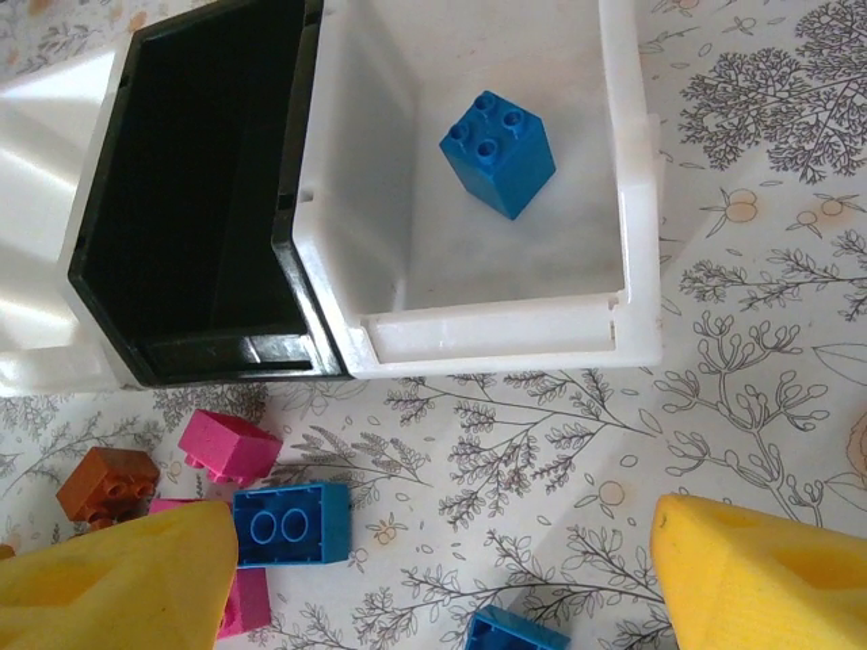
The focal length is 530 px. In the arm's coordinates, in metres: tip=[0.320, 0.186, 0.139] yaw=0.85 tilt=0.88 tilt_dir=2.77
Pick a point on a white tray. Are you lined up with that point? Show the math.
White tray: at (621, 203)
Going straight down, the gripper lands at: (568, 525)
Gap right in the picture ≈ 0.037 m
Gap up in the picture ≈ 0.087 m
Picture right, in the arm's axes = (cos(yaw), sin(yaw)) = (cos(0.85), sin(0.85)) = (0.660, 0.751)
Picture up, in the arm's axes = (-sin(yaw), cos(yaw)) = (-0.751, 0.660)
Move = gap right × picture right + gap up × picture up = 0.037 × (0.660, 0.751) + 0.087 × (-0.751, 0.660) = (-0.041, 0.085) m
New position = tip + move = (0.320, 0.186) + (-0.041, 0.085) = (0.279, 0.271) m
Length of the move = √((-0.041)² + 0.085²) = 0.094 m
Lined up (within 0.02 m)? 0.094 ≥ 0.02, so no
